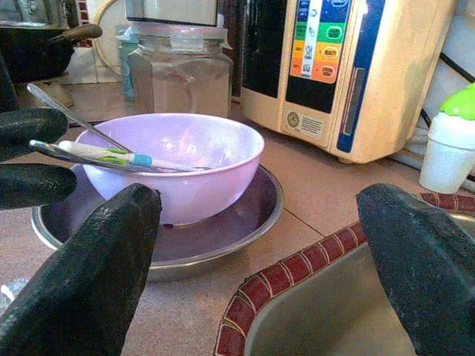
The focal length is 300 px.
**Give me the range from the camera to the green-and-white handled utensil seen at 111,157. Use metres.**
0.167

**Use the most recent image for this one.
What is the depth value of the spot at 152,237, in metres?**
0.092

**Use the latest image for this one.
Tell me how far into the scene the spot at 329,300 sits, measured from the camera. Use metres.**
0.243

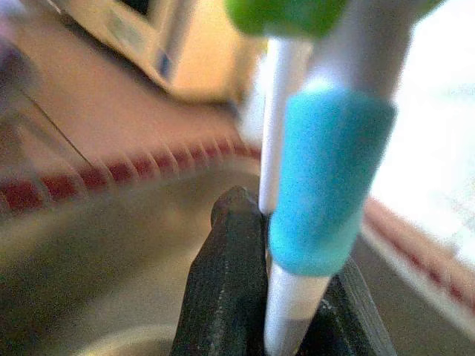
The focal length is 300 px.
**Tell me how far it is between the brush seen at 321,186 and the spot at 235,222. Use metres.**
0.028

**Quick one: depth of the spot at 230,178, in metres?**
0.294

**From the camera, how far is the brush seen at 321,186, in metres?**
0.047

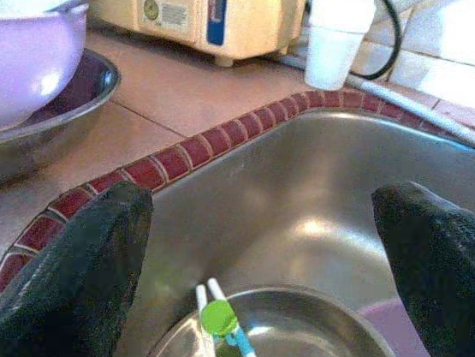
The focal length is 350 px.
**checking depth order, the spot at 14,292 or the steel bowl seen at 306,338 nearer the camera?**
spot at 14,292

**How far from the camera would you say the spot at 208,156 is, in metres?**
0.214

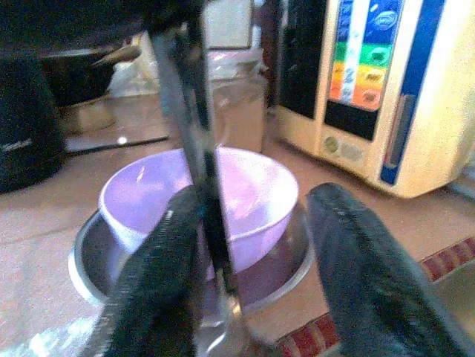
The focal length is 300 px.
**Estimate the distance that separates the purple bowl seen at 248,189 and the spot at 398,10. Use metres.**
0.201

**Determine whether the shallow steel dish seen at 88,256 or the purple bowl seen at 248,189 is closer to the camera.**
shallow steel dish

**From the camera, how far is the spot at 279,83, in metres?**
0.419

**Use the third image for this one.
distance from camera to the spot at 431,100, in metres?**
0.342

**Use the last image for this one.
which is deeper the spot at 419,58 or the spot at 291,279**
spot at 419,58

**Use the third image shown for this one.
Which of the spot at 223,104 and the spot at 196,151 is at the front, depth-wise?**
spot at 196,151

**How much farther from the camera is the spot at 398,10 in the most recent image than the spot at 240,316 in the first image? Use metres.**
0.081

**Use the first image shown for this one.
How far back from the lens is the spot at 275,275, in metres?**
0.202

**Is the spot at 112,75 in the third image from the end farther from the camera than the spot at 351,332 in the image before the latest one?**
Yes.

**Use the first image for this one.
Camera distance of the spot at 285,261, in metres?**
0.213

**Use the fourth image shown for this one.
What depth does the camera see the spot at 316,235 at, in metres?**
0.091

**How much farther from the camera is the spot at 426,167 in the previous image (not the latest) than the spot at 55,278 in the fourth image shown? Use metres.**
0.064

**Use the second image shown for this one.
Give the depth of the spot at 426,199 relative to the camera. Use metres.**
0.323

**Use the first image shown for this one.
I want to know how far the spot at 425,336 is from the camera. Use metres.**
0.068

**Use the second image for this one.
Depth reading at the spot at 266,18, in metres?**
0.046

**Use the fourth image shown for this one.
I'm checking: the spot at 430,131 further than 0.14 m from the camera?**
Yes.

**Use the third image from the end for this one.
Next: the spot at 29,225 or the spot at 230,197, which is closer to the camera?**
spot at 230,197

